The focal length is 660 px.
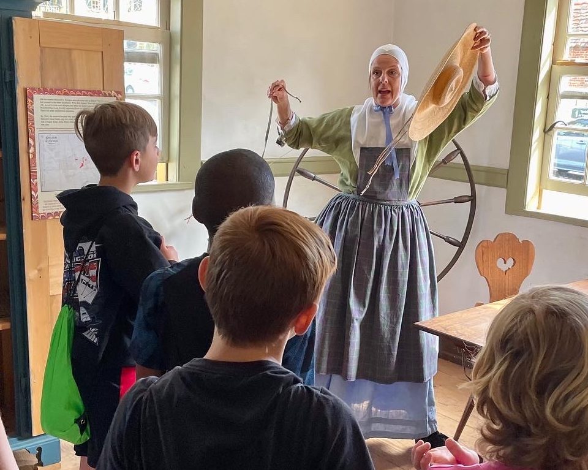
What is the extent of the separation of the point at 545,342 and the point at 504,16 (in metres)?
2.67

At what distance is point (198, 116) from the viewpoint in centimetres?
307

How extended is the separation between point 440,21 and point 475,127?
0.60 m

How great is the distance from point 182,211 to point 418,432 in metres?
1.45

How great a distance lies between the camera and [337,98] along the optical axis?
11.8ft

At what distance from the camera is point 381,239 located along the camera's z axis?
2.36 metres

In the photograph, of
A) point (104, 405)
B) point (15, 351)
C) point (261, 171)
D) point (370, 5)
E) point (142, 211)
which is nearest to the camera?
point (261, 171)

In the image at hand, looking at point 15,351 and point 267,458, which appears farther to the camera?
point 15,351

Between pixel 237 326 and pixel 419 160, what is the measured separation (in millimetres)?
1677

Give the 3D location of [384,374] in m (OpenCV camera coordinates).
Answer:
(0.33, 0.50, 2.40)

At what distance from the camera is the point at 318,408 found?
0.84 meters

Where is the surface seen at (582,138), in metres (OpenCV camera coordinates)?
(1.33, -0.45, 3.04)

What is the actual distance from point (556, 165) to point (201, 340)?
248 centimetres

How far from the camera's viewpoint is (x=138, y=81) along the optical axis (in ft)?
9.77

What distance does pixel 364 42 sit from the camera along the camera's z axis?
144 inches

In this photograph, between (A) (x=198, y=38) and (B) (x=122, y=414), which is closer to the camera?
(B) (x=122, y=414)

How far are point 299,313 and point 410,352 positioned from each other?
164 centimetres

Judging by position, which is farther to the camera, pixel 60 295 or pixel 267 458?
pixel 60 295

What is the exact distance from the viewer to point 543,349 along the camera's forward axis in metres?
0.89

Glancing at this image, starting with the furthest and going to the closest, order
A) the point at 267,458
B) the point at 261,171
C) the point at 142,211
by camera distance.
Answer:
the point at 142,211 → the point at 261,171 → the point at 267,458

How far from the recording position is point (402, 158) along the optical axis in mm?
2361

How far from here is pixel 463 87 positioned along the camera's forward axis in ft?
7.38

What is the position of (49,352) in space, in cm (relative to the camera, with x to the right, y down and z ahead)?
(-61, 29, 165)
